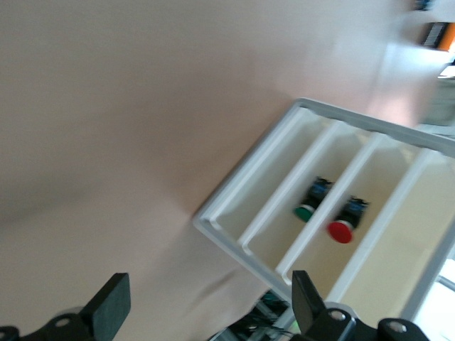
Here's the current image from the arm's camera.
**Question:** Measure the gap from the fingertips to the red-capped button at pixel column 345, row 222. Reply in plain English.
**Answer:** Distance from the fingertips to the red-capped button at pixel column 345, row 222: 0.299 meters.

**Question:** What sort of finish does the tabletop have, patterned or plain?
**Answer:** Plain, slightly glossy

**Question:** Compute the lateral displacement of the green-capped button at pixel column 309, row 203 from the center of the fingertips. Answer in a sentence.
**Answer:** For the fingers to line up with the green-capped button at pixel column 309, row 203, the hand should shift 0.140 meters to the right.

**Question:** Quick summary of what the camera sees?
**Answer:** Black gripper fingers sit near a pale divided tray holding a green-capped part and a red-capped part on a plain tabletop.

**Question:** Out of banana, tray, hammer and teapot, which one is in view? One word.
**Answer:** Tray

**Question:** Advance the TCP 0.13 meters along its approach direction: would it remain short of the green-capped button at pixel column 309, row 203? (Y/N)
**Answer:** Y

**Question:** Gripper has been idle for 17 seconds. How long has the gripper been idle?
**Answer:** 17 seconds

